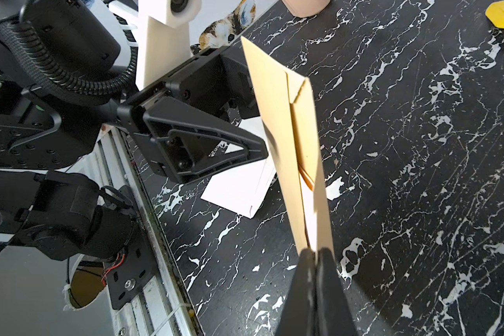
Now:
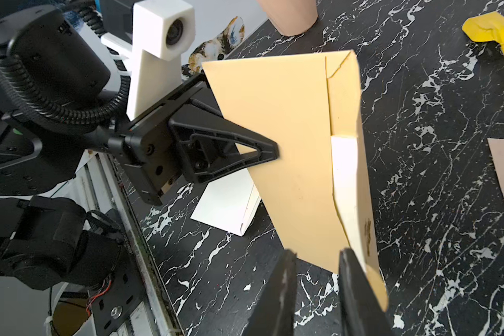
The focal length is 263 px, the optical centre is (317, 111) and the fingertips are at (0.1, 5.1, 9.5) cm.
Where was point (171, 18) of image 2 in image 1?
out of view
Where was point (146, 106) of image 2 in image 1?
[154, 78]
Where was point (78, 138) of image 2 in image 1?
[93, 111]
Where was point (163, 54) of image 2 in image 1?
[169, 20]
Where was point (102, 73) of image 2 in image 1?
[112, 47]
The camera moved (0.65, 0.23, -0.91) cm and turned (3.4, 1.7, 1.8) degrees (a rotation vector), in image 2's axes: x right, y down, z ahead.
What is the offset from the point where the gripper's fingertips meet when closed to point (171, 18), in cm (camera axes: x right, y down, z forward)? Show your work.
Same point in image 1: out of view, so can't triangulate
Depth ≈ 15.3 cm
Right of the camera ≈ -8.5 cm
Down from the camera ≈ -5.1 cm
From the fingertips = (right, down, depth) - fingertips = (-8.5, -5.1, 15.3) - (0.1, 5.1, 9.5) = (-8.6, -10.2, 5.8) cm
Would the fingertips close on that exact spot? no
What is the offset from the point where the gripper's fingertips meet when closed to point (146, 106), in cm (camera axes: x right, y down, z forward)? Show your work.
Same point in image 1: (154, 78)
Lens distortion: small
With the camera's turn undone = (154, 78) rotated by (-3.4, -1.7, -1.8) degrees = (143, 99)
Disparity in y = 99 - 106 = -7 px, too small to triangulate
Depth ≈ 18.6 cm
Right of the camera = (x - centre x) × depth / focal length = (146 - 317) × 18.6 / 263 = -12.1 cm
Down from the camera = (y - centre y) × depth / focal length = (106 - 111) × 18.6 / 263 = -0.4 cm
From the fingertips = (right, down, depth) - fingertips = (-12.1, -0.4, 18.6) - (0.1, 5.1, 9.5) = (-12.2, -5.5, 9.1) cm
Would the fingertips close on that exact spot? no
